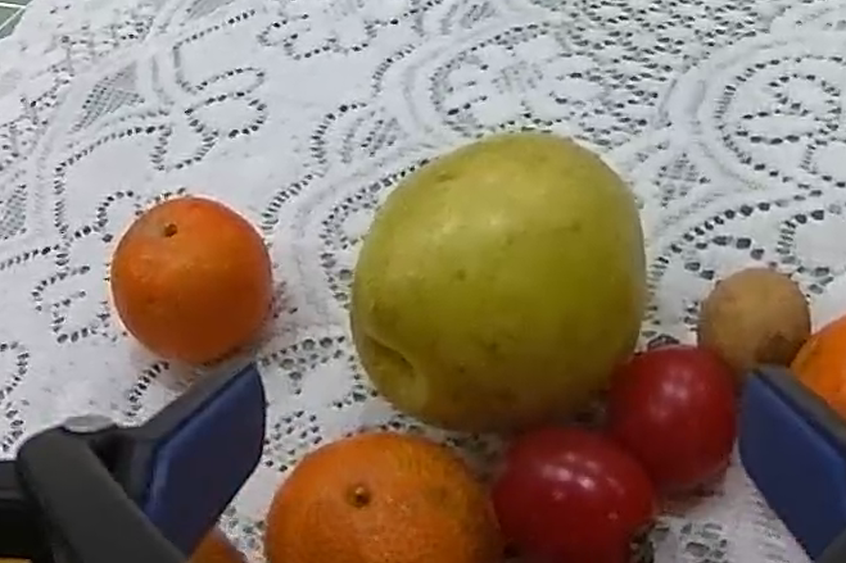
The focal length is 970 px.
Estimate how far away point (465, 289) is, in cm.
18.3
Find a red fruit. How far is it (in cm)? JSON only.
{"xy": [672, 413], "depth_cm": 19.0}
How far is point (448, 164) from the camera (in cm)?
20.2
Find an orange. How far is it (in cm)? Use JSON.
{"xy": [379, 523], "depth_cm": 16.6}
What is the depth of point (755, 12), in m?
0.326
